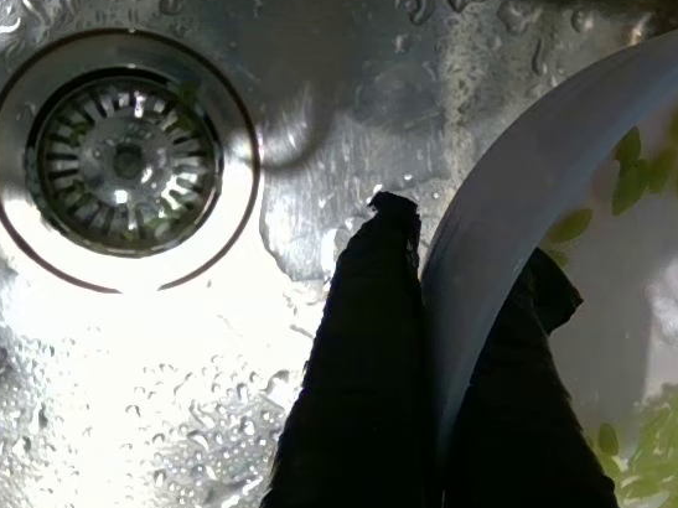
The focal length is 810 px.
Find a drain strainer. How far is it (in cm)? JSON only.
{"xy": [124, 166], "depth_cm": 35.9}
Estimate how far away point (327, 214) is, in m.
0.38
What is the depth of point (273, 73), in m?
0.36
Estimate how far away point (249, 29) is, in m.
0.35
